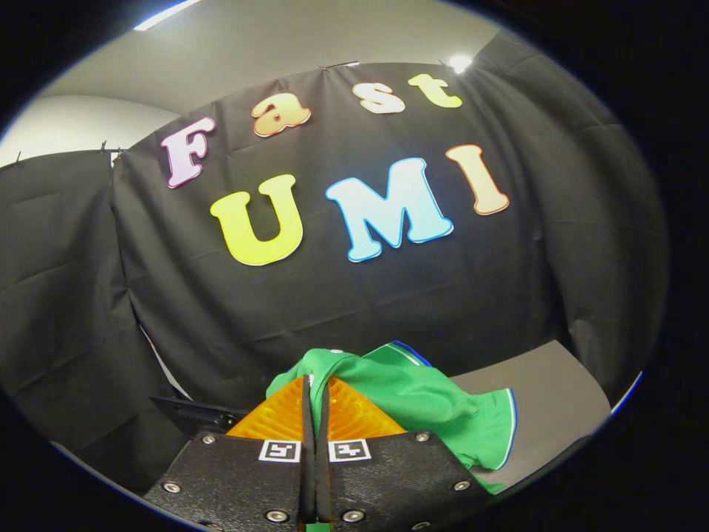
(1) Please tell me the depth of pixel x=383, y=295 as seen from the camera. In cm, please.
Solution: 78.5 centimetres
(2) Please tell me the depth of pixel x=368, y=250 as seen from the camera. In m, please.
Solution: 0.775 metres
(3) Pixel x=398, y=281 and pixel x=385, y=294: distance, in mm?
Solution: 62 millimetres
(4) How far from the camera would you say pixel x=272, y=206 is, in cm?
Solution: 77.2 centimetres
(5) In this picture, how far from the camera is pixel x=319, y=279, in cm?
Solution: 78.6 centimetres
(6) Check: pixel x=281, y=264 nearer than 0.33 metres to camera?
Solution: no
